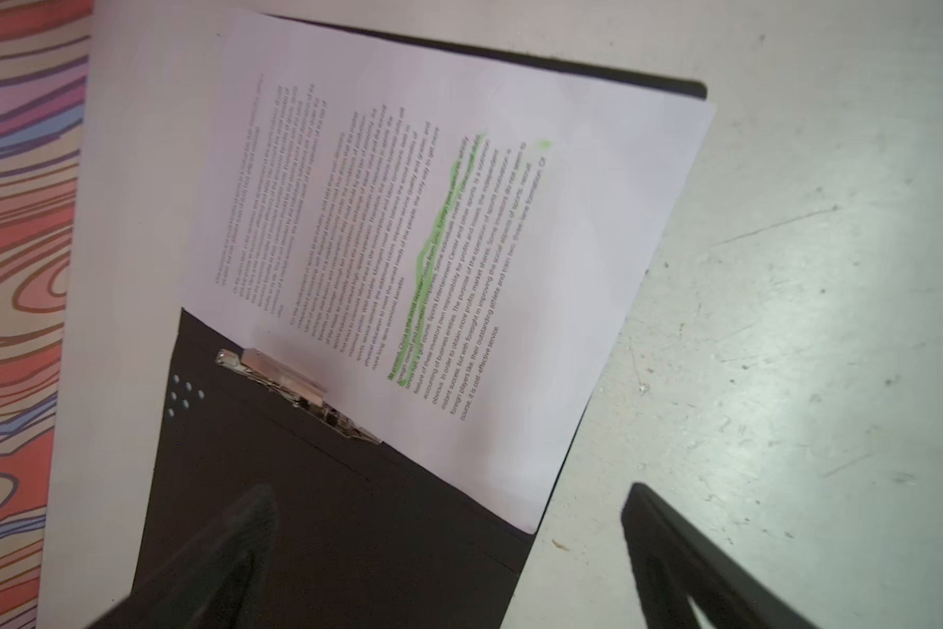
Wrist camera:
The forward distance from the fingertips along the gripper's axis to the metal clip at 286,381 is 141 millimetres.
The TCP must translate sideways to align with the metal clip at 286,381, by 107 millimetres to the left.
